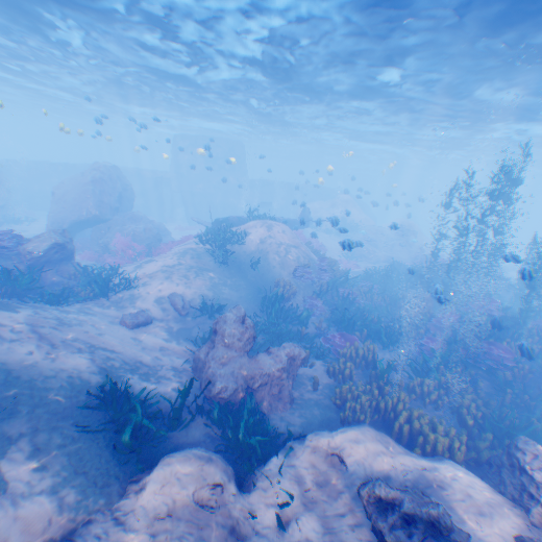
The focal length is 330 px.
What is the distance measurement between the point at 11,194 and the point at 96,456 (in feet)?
133

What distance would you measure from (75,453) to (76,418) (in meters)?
0.78

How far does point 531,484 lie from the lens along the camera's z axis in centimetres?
651

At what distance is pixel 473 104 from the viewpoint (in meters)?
22.5

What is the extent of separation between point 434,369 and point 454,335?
3419mm

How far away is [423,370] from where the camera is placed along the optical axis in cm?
1183

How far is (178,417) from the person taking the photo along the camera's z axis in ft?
24.3

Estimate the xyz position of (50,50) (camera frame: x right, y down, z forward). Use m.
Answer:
(-14.49, -14.49, 20.58)

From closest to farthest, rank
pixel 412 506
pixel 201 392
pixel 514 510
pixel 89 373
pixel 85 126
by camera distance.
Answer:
pixel 412 506
pixel 514 510
pixel 89 373
pixel 201 392
pixel 85 126

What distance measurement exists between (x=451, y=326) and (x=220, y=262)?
10.4 meters

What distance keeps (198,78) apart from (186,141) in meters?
20.4

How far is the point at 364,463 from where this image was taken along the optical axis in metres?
6.80

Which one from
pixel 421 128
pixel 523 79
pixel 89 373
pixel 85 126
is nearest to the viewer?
pixel 89 373

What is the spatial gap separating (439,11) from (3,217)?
32.9 meters

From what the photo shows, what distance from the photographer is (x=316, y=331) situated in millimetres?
13960

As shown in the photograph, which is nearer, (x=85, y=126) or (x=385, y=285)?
(x=385, y=285)

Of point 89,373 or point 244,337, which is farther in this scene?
point 244,337

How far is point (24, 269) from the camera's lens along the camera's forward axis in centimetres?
1310

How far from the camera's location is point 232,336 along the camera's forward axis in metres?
9.38

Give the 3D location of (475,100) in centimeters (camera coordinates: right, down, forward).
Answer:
(1312, -1100, 2164)

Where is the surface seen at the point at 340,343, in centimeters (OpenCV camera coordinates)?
(245, 257, 1222)

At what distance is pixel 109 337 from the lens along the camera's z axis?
32.6ft

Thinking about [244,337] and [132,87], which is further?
[132,87]
